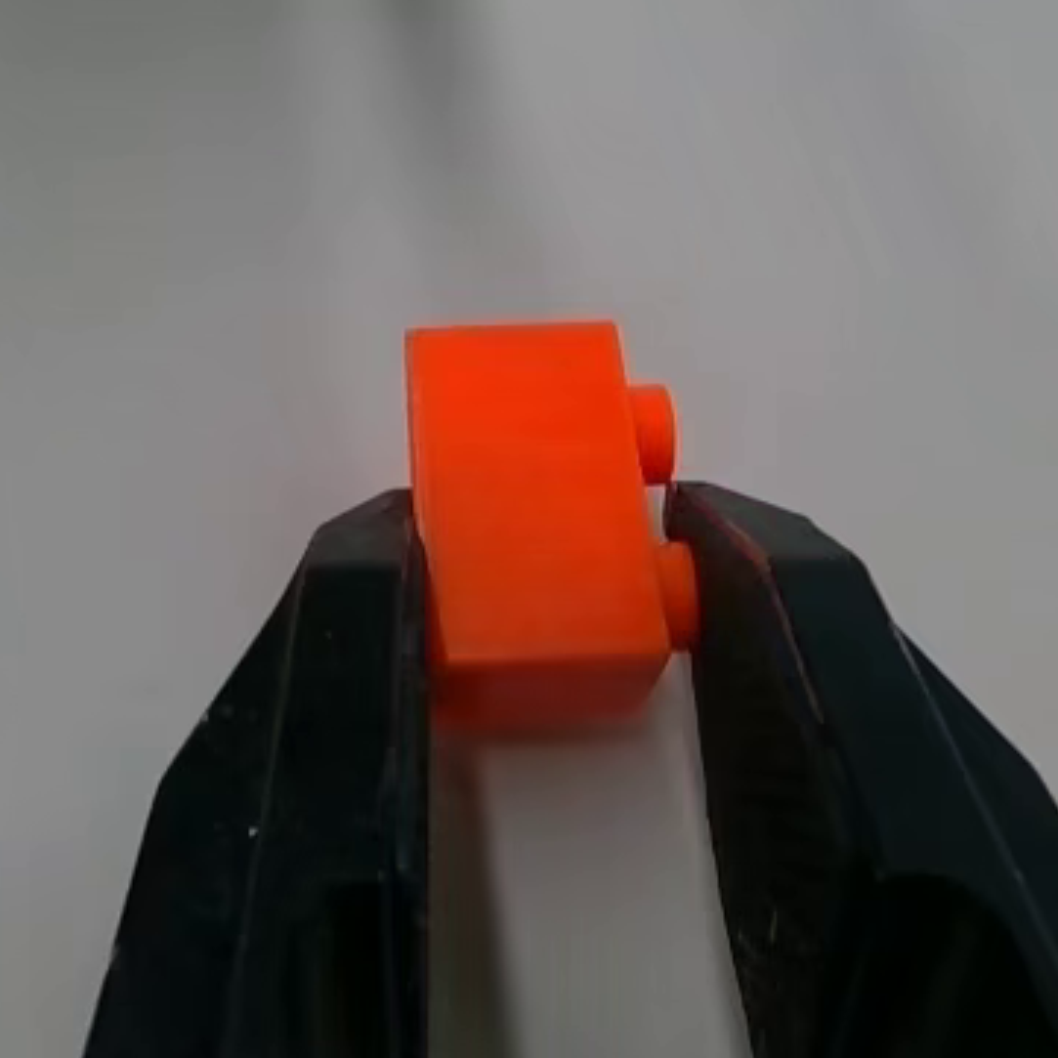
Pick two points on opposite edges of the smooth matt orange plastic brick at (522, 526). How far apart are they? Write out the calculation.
Real size ~ 1.8 cm
Endpoints: (419, 538), (652, 513)
Size in pixels = sqrt((652 - 419)**2 + (538 - 513)**2) = 234 px
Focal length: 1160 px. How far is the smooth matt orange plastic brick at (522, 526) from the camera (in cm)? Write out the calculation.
Depth = focal length * real size / size in pixels = 1160 * 1.8 / 234 = 8.9 cm
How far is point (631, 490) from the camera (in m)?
0.088
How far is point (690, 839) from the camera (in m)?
0.098
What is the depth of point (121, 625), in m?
0.108
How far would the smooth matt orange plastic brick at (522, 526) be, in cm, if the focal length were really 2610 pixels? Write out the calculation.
Depth = focal length * real size / size in pixels = 2610 * 1.8 / 234 = 20.1 cm
